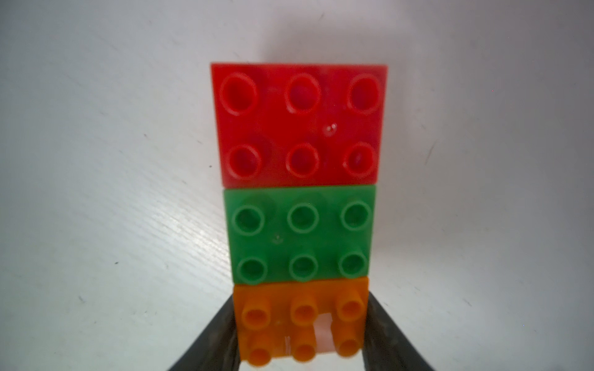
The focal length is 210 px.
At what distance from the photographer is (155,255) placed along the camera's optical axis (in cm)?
10.4

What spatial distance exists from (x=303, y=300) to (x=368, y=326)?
0.099ft

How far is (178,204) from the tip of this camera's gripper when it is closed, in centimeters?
7.1

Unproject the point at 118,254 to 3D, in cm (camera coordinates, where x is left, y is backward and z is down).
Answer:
(8.9, -10.3, 3.2)

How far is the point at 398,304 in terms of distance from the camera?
12.6 centimetres

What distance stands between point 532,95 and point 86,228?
0.219 metres

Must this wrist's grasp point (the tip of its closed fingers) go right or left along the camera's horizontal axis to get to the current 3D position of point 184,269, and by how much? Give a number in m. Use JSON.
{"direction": "left", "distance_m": 0.060}

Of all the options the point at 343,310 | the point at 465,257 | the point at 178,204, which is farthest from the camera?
the point at 465,257

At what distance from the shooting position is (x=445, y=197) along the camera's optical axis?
0.109 metres

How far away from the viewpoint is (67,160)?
0.089m

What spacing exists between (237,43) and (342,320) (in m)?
0.106

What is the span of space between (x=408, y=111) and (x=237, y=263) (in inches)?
3.70

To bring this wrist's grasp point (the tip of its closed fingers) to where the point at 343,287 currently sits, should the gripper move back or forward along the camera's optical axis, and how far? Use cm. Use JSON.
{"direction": "back", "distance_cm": 2.0}

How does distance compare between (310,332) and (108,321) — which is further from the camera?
(108,321)

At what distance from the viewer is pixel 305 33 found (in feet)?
0.276

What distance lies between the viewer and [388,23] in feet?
0.282

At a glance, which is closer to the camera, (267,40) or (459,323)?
(267,40)

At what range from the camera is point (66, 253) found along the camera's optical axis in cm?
10.0

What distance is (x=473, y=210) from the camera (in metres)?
0.112

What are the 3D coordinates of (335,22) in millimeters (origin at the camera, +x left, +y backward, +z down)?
(-15, -84, -61)

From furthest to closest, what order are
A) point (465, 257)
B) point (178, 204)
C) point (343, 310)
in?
point (465, 257)
point (178, 204)
point (343, 310)

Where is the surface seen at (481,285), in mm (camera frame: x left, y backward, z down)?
(-110, -126, 57)

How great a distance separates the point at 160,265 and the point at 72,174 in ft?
0.175

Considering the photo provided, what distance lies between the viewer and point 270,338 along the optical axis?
0.253 ft

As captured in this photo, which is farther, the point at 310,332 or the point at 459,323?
the point at 459,323

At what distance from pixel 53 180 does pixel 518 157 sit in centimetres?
22.0

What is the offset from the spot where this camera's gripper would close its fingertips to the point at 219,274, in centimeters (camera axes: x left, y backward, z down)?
(4.3, -1.6, -0.6)
